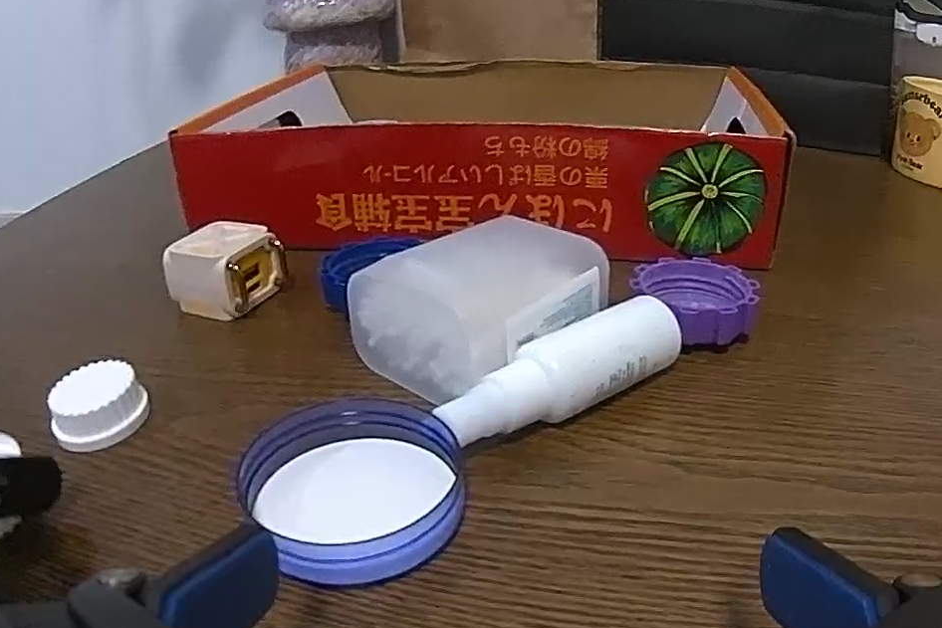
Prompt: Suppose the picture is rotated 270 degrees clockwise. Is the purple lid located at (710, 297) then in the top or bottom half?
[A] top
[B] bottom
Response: [A] top

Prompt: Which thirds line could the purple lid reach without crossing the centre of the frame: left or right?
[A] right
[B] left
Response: [A] right

